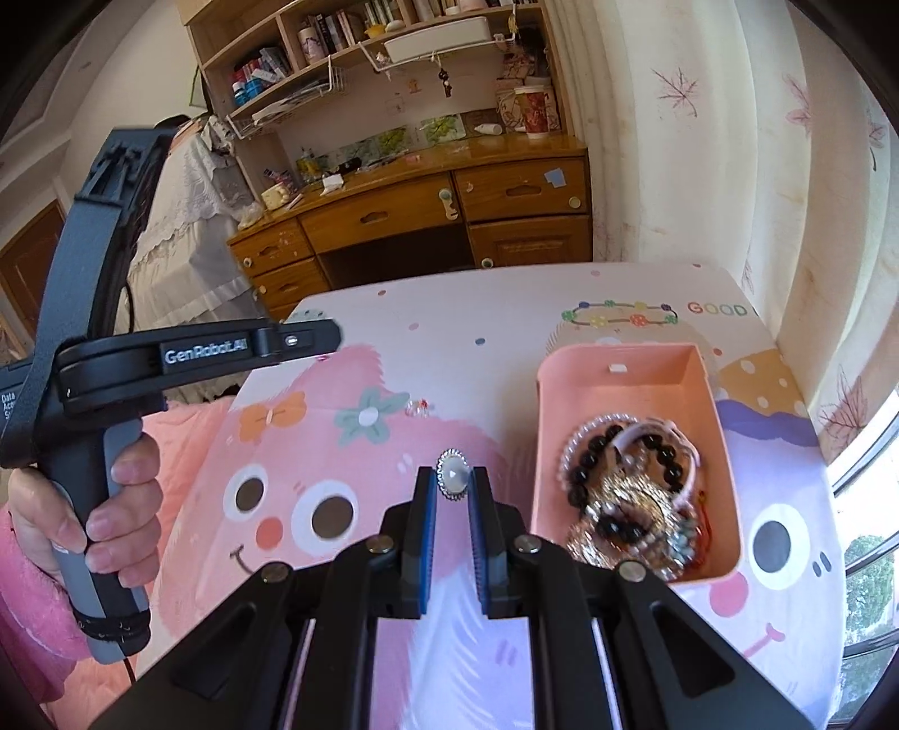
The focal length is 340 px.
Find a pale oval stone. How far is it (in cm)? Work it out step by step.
Pixel: (453, 474)
Endpoints: (446, 498), (457, 450)
Size in the image = sqrt((457 - 446)^2 + (498 - 450)^2) = 49 px
Physical size: about 1.9 cm
Depth = focal length * physical size / size in the image = 340 * 1.9 / 49 = 13.2 cm
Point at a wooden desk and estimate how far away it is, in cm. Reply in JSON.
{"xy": [427, 196], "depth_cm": 80.2}
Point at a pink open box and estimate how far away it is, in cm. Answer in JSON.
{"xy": [635, 370], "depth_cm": 25.1}
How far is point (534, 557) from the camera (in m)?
0.072
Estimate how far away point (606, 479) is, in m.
0.186
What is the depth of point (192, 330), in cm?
8.0
